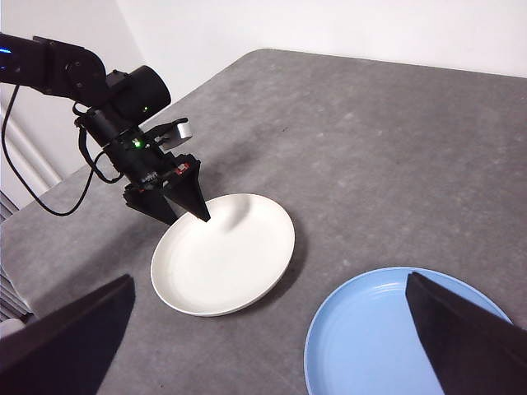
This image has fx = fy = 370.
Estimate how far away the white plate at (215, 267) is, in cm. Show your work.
Actual size ≈ 19.6 cm
Opposite edges: (157, 292), (290, 218)
Apparent size = √((290 - 157)² + (292 - 218)²) = 152 px
Distance from the camera = focal length × actual size / apparent size = 370 × 19.6 / 152 = 47.7 cm
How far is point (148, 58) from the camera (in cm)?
138.4
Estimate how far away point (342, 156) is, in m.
0.612
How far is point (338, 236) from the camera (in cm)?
49.6
